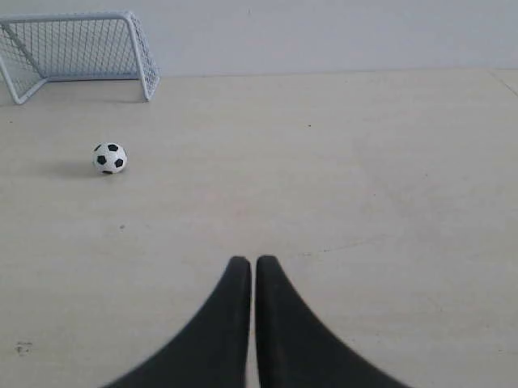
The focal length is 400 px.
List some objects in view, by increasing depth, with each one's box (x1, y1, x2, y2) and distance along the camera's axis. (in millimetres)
1. black and white soccer ball: [93, 142, 127, 175]; 429 mm
2. white soccer goal: [0, 11, 159, 104]; 625 mm

